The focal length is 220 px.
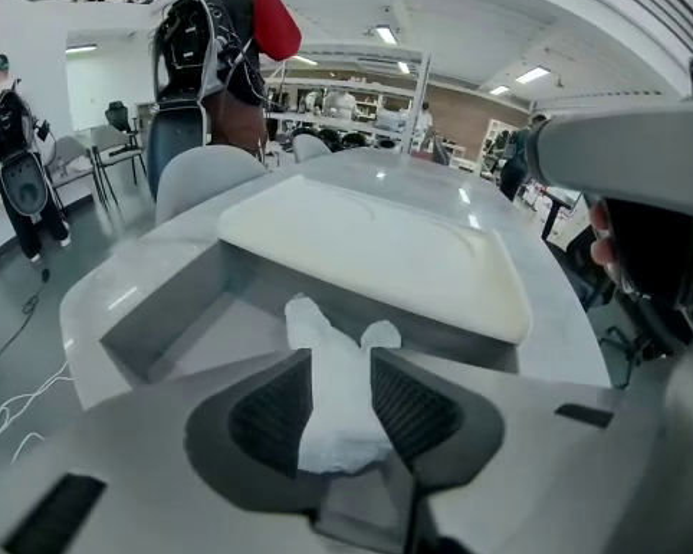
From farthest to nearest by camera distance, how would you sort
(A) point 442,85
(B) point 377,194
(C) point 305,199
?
(A) point 442,85, (B) point 377,194, (C) point 305,199

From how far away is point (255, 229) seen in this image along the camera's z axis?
0.167 meters

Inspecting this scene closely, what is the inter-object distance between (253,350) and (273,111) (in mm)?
3313

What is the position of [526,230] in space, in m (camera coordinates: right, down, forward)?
(0.458, -0.103, 0.450)

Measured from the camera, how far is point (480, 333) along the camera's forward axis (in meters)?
0.129

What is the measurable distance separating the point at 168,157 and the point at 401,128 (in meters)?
2.104

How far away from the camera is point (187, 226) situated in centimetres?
27.8

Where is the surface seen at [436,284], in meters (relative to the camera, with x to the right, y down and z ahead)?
(0.064, 0.006, 0.150)

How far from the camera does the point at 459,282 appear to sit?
0.504 feet

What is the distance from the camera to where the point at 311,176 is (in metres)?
0.509

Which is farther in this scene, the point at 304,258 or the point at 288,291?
the point at 288,291

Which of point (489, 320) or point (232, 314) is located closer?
point (489, 320)

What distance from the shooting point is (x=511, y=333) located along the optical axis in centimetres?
12.2

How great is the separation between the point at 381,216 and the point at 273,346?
0.156m

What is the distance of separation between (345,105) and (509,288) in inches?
141.92

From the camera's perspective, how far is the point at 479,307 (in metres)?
0.137

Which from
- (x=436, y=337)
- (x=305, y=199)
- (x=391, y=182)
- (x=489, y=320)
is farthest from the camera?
(x=391, y=182)

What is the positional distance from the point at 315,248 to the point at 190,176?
15.65 inches

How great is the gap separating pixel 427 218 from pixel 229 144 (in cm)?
85.7

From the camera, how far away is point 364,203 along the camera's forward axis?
22.5 centimetres

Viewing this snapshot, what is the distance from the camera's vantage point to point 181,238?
25.6 cm

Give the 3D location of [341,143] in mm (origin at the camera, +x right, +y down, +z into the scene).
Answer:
(-57, -1565, 2248)

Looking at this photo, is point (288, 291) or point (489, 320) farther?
point (288, 291)
